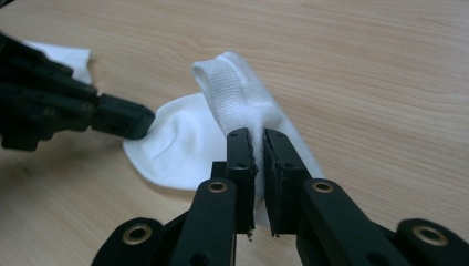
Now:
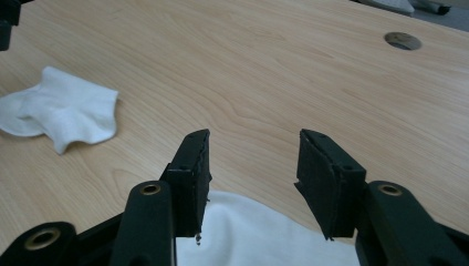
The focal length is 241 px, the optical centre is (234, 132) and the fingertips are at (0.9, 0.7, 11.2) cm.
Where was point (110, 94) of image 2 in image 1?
[82, 53]
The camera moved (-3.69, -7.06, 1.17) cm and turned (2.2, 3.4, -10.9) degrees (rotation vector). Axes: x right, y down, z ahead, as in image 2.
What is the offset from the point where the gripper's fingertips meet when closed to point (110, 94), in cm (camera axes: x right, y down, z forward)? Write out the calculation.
In image 1: (82, 53)
Lens distortion: small
Corrected for the turn = (82, 53) rotated by (-2.2, -3.4, 10.9) degrees = (81, 31)
Disparity in y = 31 - 94 = -63 px
Pixels from centre = 31 - 132 = -101 px
Depth = (focal length * move down - pixels from centre * move ahead) / disparity = (241 * (-7.06) - (-101) * 1.17) / (-63) = (-1701.46 - (-118.17)) / (-63) = -1583.29 / (-63) = 25.1 cm
Right of the camera = (x - centre x) * depth / focal length = (110 - 234) * 25.1 / 241 = -12.9 cm
Down from the camera = (y - centre y) * depth / focal length = (94 - 132) * 25.1 / 241 = -4.0 cm
Offset = (right, down, depth) - fingertips = (-12.9, -4.0, 25.1) - (0.9, 0.7, 11.2) = (-13.8, -4.7, 13.9) cm
Between the fingers? no
